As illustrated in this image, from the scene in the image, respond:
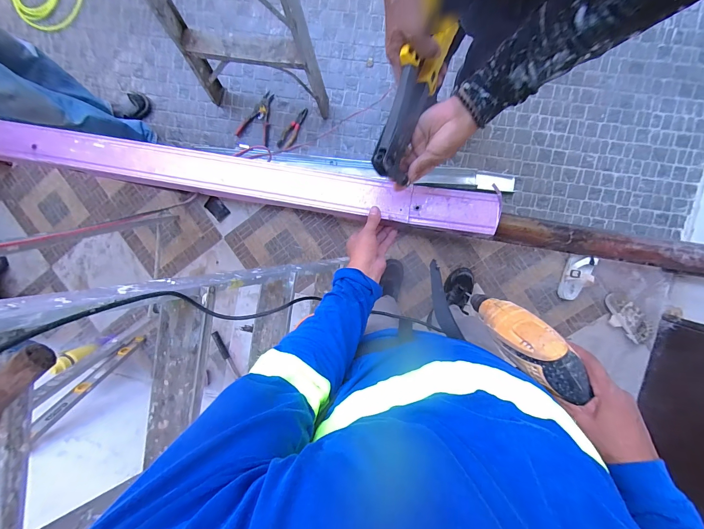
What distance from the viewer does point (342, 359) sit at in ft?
1.34

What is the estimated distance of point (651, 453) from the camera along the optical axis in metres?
0.32

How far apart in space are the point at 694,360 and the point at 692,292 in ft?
0.93

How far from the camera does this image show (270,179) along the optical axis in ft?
1.93

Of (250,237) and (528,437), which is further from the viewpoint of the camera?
(250,237)

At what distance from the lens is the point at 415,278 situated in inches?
53.53

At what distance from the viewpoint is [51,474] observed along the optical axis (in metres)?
1.06

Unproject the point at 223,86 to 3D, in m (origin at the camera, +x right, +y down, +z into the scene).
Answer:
(-0.567, -0.785, 1.361)

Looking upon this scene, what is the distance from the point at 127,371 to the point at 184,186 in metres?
1.37

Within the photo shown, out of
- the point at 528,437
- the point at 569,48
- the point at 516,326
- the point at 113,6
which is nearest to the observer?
the point at 528,437

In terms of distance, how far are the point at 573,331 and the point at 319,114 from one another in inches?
57.44

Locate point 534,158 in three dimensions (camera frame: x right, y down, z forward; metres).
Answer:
(0.748, -0.433, 1.260)

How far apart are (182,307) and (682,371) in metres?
1.89

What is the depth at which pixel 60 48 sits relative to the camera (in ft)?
4.72

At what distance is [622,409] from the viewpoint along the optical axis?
338 millimetres

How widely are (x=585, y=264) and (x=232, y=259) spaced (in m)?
1.55

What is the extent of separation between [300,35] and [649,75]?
1332 millimetres

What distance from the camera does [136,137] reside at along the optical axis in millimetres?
1270

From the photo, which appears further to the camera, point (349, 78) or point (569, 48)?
point (349, 78)

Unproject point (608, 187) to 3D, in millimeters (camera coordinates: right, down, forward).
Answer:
(1039, -312, 1249)

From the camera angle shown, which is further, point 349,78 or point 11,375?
point 349,78

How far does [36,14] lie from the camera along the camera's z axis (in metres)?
1.45

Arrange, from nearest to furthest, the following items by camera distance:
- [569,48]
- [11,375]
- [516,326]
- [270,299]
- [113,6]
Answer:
[11,375] < [569,48] < [516,326] < [270,299] < [113,6]
